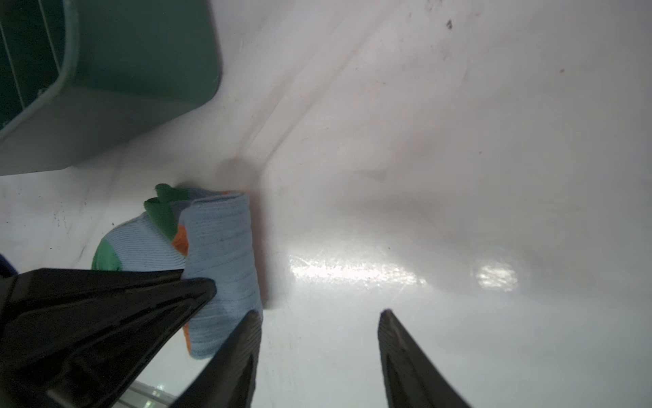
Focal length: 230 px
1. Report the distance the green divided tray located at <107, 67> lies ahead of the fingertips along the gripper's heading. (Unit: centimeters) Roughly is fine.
approximately 5 cm
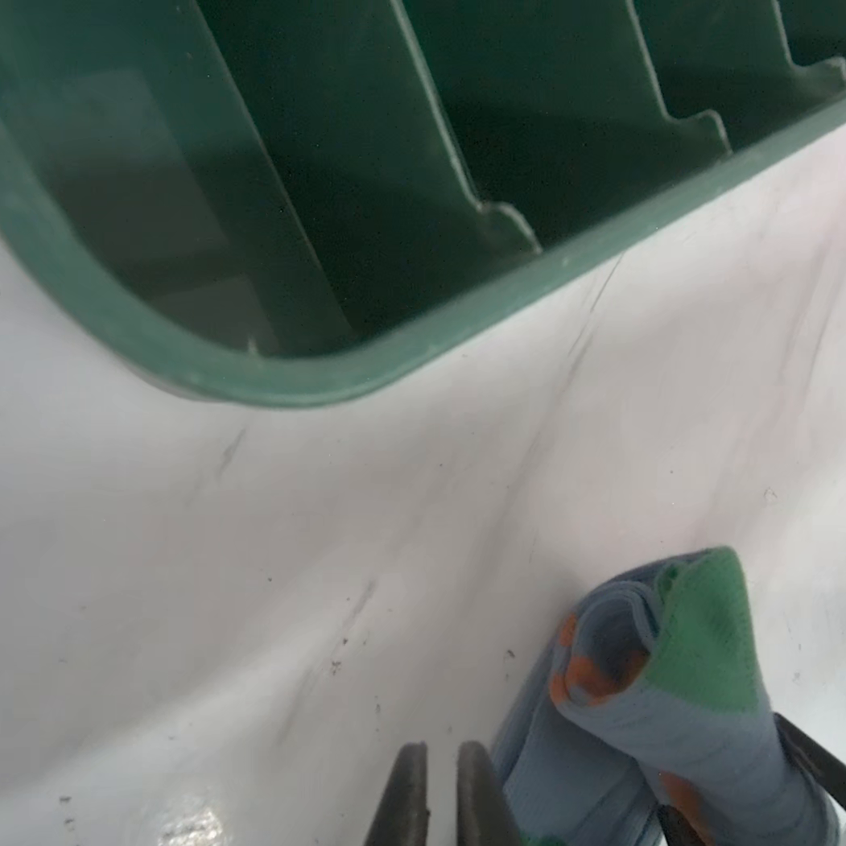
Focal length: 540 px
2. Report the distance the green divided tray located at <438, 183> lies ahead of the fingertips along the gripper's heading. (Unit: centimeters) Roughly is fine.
approximately 4 cm
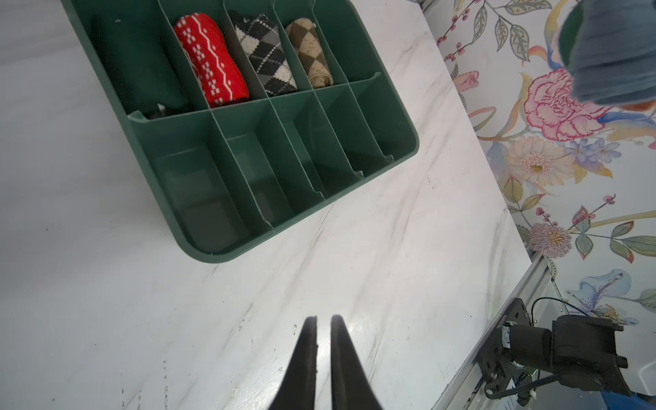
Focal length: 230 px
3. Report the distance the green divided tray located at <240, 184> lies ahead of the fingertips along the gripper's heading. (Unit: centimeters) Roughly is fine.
approximately 14 cm
